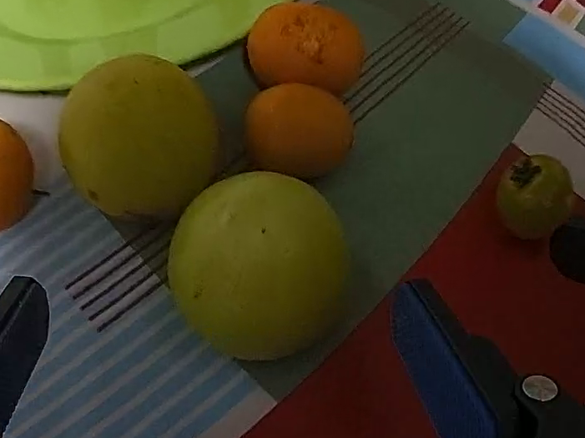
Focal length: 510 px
Operator: Range to the green fruit near 259,264 in inches? No need to be exact. Use a full sentence.
Robot: Relative to the camera, the green fruit near 259,264 sits at a depth of 4 inches.
Operator: Is the width of the green fruit near 259,264 above 1 inch? Reply YES or NO.
Robot: YES.
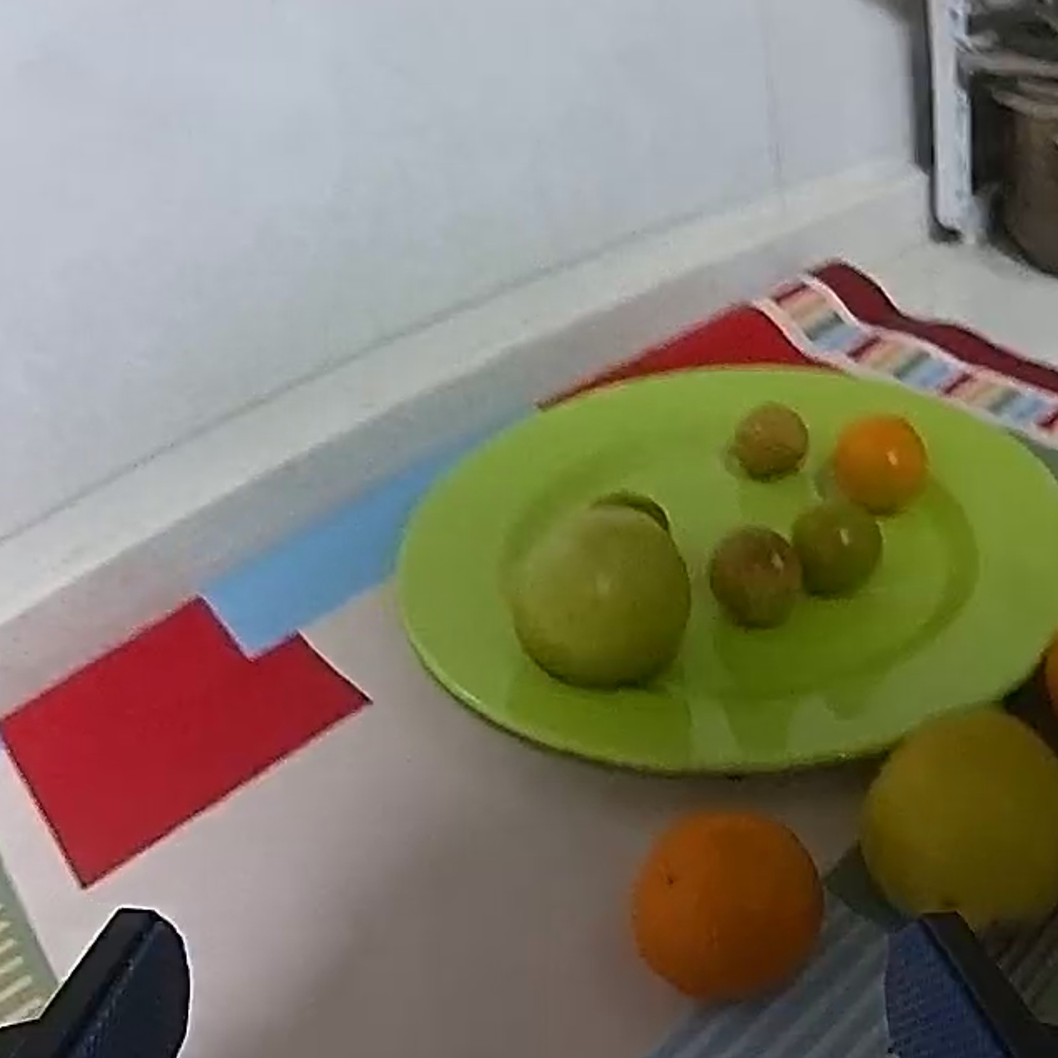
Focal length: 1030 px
Operator: Range to the big yellow-green fruit near 968,813 in inches? No need to be exact. Use a full sentence.
Robot: Relative to the camera, the big yellow-green fruit near 968,813 sits at a depth of 7 inches.
Operator: Is the width of the large green fruit near 598,595 above 1 inch? Reply YES or NO.
Robot: YES.
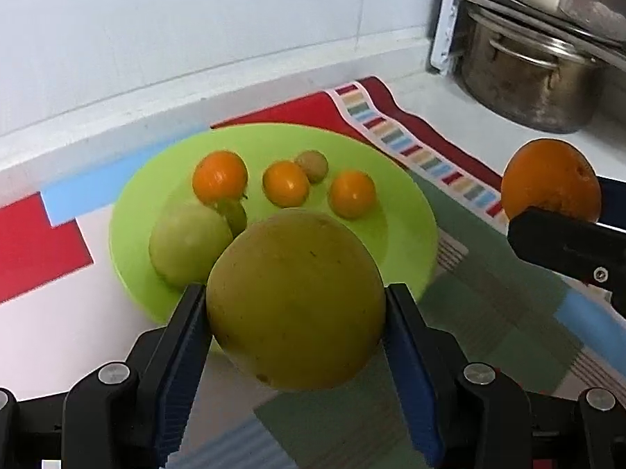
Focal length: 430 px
Operator: Range to the steel pot near 537,80 in inches? No need to be exact. Use a full sentence.
Robot: Relative to the camera, the steel pot near 537,80 sits at a depth of 16 inches.
Operator: Is the width of the big yellow-green fruit near 294,293 above 3 inches? Reply YES or NO.
Robot: NO.
